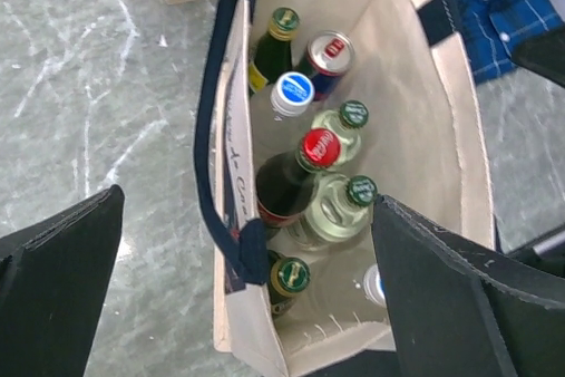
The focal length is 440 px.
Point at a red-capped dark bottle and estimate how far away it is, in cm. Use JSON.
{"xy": [286, 175], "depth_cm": 33.2}
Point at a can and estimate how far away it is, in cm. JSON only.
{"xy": [327, 60], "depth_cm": 45.4}
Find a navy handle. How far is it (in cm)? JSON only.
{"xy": [245, 253], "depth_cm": 24.9}
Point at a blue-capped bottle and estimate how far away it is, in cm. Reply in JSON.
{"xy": [282, 118], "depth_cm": 36.1}
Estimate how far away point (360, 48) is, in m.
0.47
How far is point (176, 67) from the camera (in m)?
0.56
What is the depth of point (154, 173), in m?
0.51
